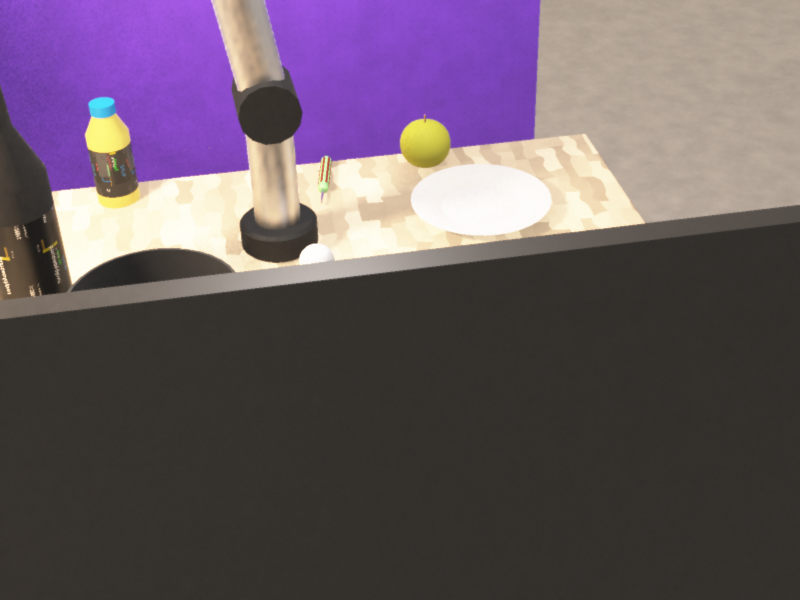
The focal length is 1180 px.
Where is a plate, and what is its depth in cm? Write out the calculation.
Pixel: (481, 199)
Edge pixels: (411, 199), (550, 199)
Apparent span = 550 - 411 = 139 px
Real span ≈ 16.7 cm
Depth = focal length * real span / apparent span = 1180 * 16.7 / 139 = 141.8 cm
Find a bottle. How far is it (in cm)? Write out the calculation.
Pixel: (111, 156)
Edge pixels: (100, 98), (121, 207)
Apparent span = sqrt((121 - 100)^2 + (207 - 98)^2) = 111 px
Real span ≈ 13.6 cm
Depth = focal length * real span / apparent span = 1180 * 13.6 / 111 = 144.6 cm
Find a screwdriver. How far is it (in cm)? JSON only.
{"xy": [324, 176], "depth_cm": 148.0}
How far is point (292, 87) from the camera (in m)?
1.26
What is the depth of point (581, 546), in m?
0.90
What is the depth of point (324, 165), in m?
1.50
